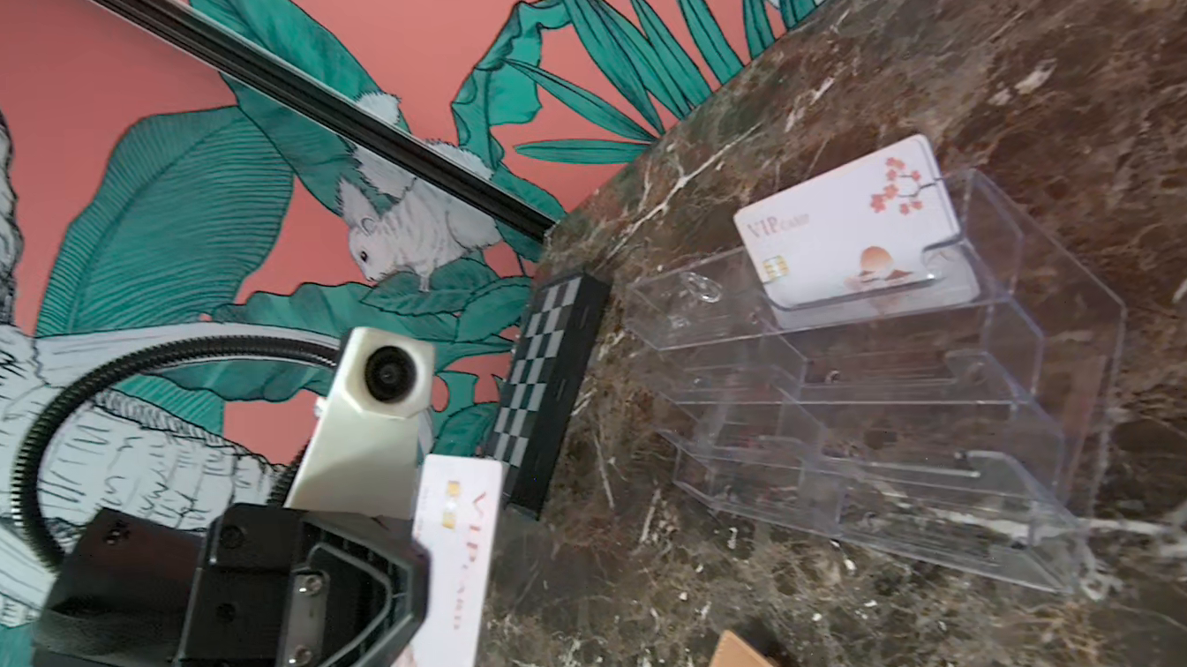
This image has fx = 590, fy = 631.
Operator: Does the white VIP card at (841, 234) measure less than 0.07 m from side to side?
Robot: Yes
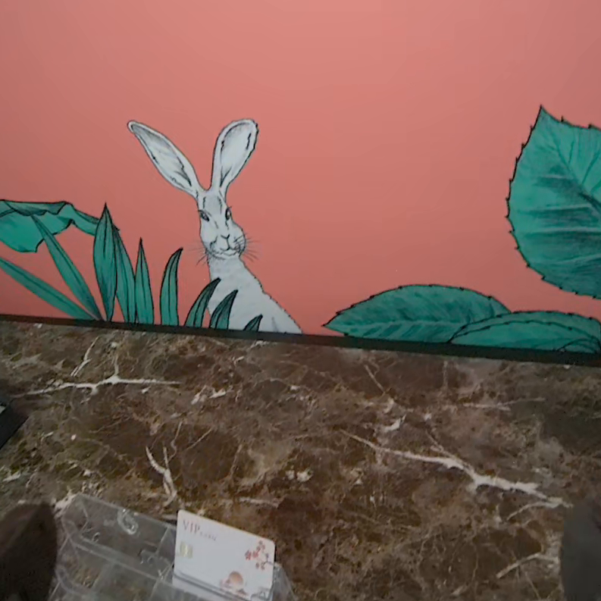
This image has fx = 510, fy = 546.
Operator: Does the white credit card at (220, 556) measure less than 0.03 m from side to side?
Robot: No
